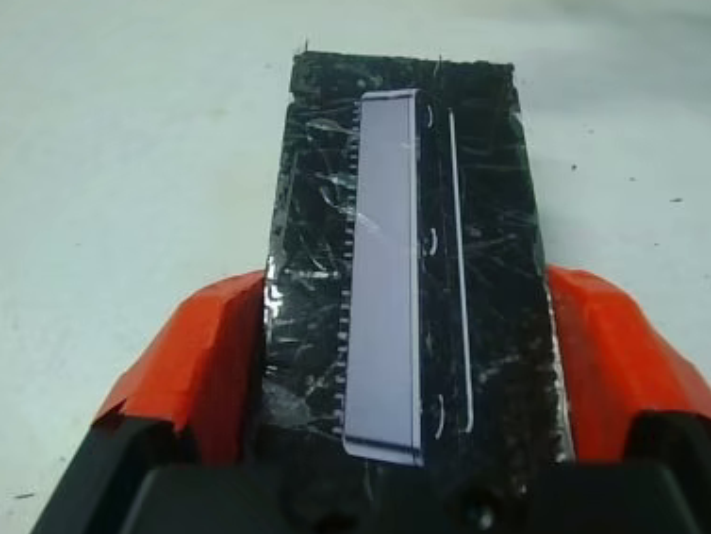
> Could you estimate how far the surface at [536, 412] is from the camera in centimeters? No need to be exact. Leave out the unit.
10
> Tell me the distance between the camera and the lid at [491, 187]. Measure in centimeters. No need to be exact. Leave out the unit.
14
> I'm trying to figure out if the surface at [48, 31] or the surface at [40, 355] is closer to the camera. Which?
surface at [40, 355]
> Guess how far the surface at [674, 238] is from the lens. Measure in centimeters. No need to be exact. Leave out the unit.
17
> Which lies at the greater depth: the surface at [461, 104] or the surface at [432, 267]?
surface at [461, 104]
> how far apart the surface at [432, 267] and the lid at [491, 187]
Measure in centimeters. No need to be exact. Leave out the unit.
3
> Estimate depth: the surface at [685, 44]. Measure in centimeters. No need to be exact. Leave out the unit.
24
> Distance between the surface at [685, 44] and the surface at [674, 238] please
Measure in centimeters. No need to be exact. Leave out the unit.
12
